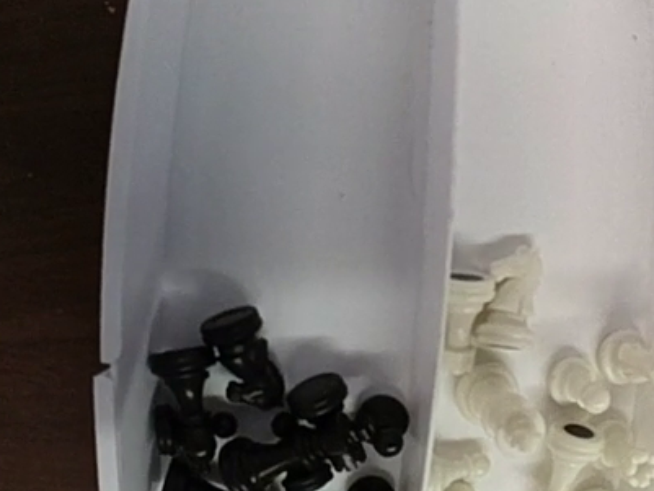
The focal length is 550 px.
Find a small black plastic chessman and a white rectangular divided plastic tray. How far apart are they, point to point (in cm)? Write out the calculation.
Small black plastic chessman: at (229, 331), depth: about 14.7 cm
White rectangular divided plastic tray: at (388, 66), depth: about 16.0 cm
Offset across the image: about 9.0 cm
Depth offset = 16.0 - 14.7 = 1.3 cm
Straight-line distance = sqrt(offset across the image^2 + depth offset^2) = sqrt(9.0^2 + 1.3^2) = 9.1 cm
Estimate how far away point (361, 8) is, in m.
0.160
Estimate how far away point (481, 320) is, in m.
0.151
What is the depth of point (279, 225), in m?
0.160
